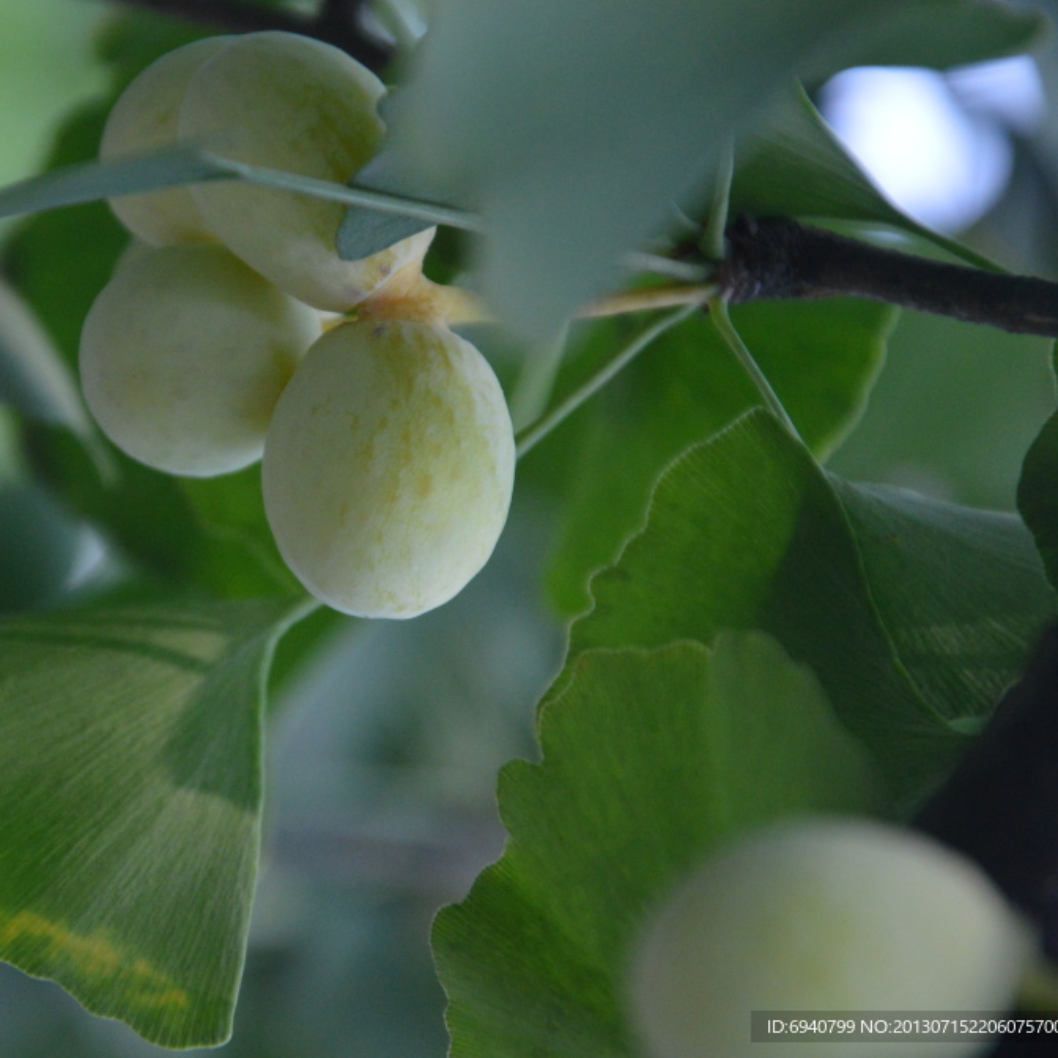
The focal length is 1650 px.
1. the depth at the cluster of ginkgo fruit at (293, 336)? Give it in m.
0.152
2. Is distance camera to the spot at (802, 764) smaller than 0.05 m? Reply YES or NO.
NO
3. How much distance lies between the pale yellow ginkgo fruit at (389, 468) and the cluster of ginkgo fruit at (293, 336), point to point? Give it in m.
0.021
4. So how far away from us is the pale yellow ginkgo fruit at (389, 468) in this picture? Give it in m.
0.137
